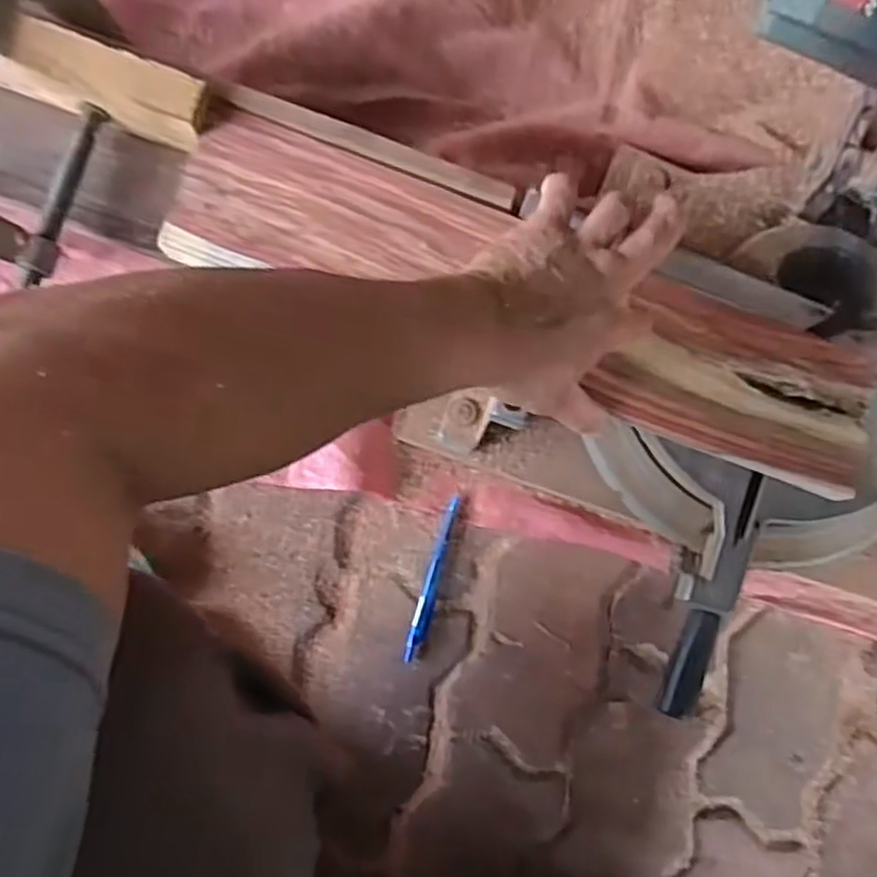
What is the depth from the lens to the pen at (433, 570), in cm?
60.5
